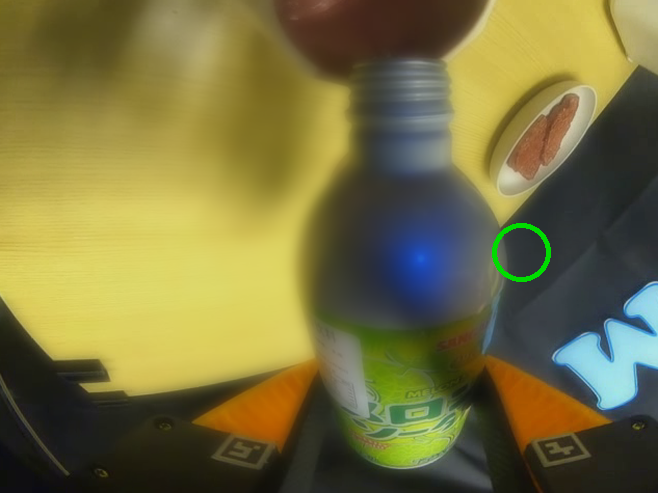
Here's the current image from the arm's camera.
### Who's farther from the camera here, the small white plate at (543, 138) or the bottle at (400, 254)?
The small white plate is the more distant one.

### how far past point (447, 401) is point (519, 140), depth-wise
23.0 cm farther.

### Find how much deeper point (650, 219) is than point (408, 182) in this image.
Estimated 35.8 cm.

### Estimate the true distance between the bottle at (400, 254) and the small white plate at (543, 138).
My estimate is 43.8 cm.

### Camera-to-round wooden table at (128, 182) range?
Around 23.3 cm.

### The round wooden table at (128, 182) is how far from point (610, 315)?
About 82.2 cm apart.

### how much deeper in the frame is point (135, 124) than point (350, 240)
Something like 11.7 cm.

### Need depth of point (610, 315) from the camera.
It's roughly 51.9 cm from the lens.

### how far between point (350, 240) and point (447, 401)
7.6 cm

